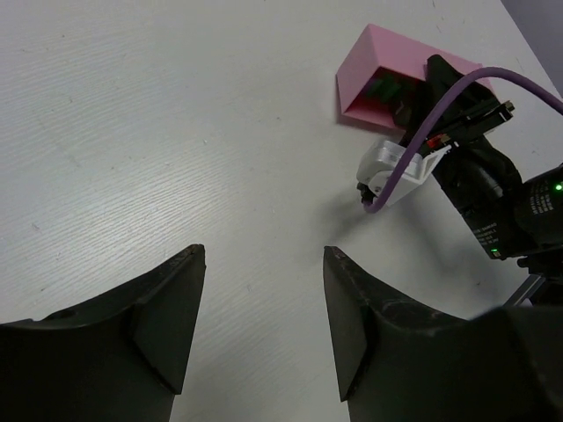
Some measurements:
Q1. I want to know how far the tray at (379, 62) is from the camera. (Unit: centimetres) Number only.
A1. 34.3

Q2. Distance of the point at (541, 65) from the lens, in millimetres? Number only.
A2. 629

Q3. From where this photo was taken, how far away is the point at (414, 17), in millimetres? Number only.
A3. 508

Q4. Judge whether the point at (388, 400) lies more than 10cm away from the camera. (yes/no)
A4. No

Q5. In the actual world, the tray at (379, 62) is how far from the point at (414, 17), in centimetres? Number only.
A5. 24.2

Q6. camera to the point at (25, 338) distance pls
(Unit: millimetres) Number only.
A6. 45

